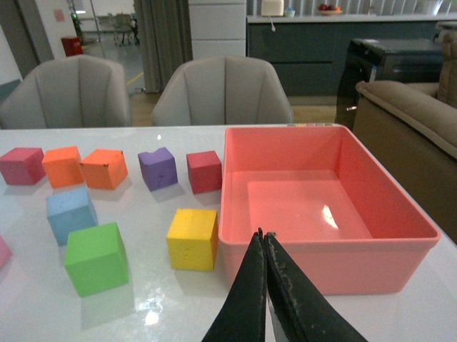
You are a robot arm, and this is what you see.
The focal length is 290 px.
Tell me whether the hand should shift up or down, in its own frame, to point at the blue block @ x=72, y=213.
Down
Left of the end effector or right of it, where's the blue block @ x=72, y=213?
Left
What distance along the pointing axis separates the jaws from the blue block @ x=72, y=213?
0.271 m
